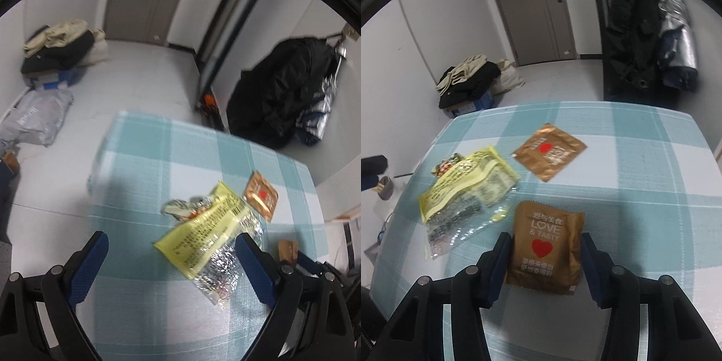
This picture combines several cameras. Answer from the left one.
**Question:** Along the viewing direction, how far away is the crumpled scrap near x=182, y=207? (in cm)
**Answer:** 15.2

**Question:** Tell me the distance from the viewpoint to the yellow wrapper near x=204, y=233. (in cm)
**Answer:** 15.4

**Question:** If I'm looking through this camera, how far away is the checked cloth near x=143, y=172? (in cm)
**Answer:** 17.1

**Question:** Along the viewing direction, how far away is the dark coat near x=282, y=92? (in cm)
**Answer:** 29.6

**Question:** Quick one: the point at x=177, y=102 or the point at x=76, y=261, which is farther out from the camera?
**Answer:** point at x=177, y=102

**Question:** Which of these two is further from the camera: the point at x=170, y=112, the point at x=171, y=166?
**Answer:** point at x=170, y=112

**Question:** Estimate depth: the point at x=276, y=241. (in cm)
**Answer:** 18.5

**Question:** Is the point at x=254, y=134 or is the point at x=297, y=231 the farther one from the camera?
**Answer:** point at x=254, y=134

